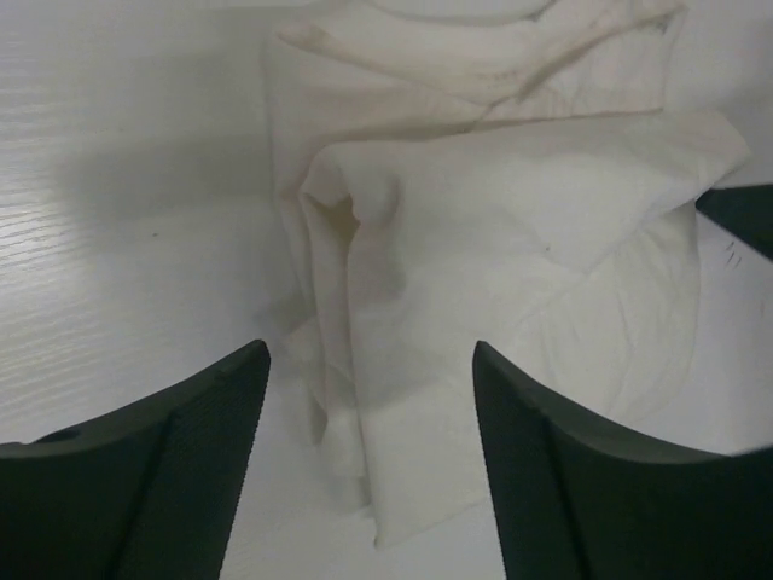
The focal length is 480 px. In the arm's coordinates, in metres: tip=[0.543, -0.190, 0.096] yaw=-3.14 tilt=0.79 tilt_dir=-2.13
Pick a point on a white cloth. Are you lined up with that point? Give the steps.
White cloth: pixel (441, 244)
Spot straight below the gripper: (293, 296)
Offset right in the picture ≈ 0.049 m
Offset up in the picture ≈ 0.026 m
Picture right, in the arm's axes = (cos(yaw), sin(yaw)) = (cos(-3.14), sin(-3.14)) = (-1.000, -0.002)
Picture up, in the arm's axes = (-sin(yaw), cos(yaw)) = (0.002, -1.000)
Move = offset right · picture right + offset up · picture up = 0.049 · (-1.000, -0.002) + 0.026 · (0.002, -1.000) = (-0.049, -0.026) m
Goal = tip + move = (0.543, -0.190) + (-0.049, -0.026) = (0.494, -0.216) m
Length of the move = √((-0.049)² + (-0.026)²) = 0.055 m
Lined up (within 0.02 m)? 0.055 ≥ 0.02, so no
